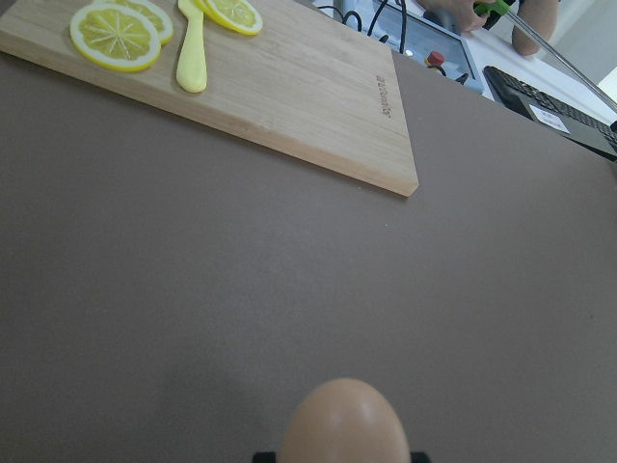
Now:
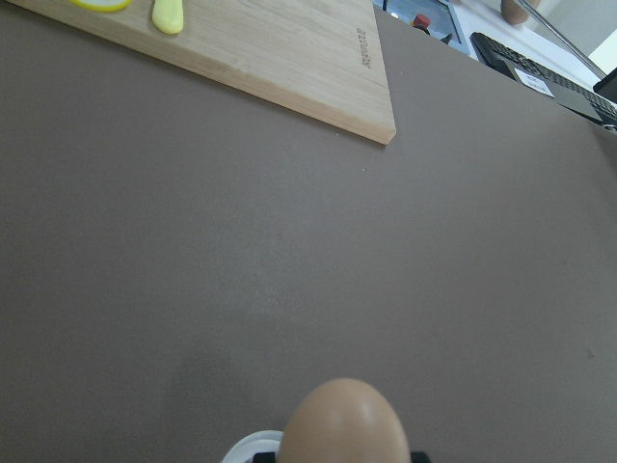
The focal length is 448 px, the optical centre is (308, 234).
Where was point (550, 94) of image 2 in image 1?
[566, 130]
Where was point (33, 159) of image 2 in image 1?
[56, 232]
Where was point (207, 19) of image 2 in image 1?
[230, 74]
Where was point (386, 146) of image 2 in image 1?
[408, 198]
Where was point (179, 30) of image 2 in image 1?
[203, 88]
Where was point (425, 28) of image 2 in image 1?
[440, 66]
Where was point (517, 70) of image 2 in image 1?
[531, 106]
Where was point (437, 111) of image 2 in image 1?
[457, 158]
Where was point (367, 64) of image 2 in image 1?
[388, 113]
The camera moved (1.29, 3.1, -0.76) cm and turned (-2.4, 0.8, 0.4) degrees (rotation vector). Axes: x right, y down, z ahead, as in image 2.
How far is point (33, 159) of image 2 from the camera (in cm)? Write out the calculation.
In image 1: (56, 232)
Lens distortion: small
Corrected for the turn = (56, 232) rotated by (2.4, -0.8, -0.4) degrees = (47, 215)
Parallax in y = 215 - 159 = 56 px
Pixels from centre = 215 - 234 = -19 px
Depth = (focal length · move down - pixels from centre · move ahead) / parallax = (448 · 3.1 - (-19) · (-0.76)) / 56 = (1388.8 - 14.44) / 56 = 1374.36 / 56 = 24.5 cm
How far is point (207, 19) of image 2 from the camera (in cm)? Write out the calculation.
In image 1: (230, 74)
Lens distortion: small
Corrected for the turn = (230, 74) rotated by (2.4, -0.8, -0.4) degrees = (221, 53)
Parallax in y = 53 - 19 = 34 px
Pixels from centre = 53 - 234 = -181 px
Depth = (focal length · move down - pixels from centre · move ahead) / parallax = (448 · 3.1 - (-181) · (-0.76)) / 34 = (1388.8 - 137.56) / 34 = 1251.24 / 34 = 36.8 cm
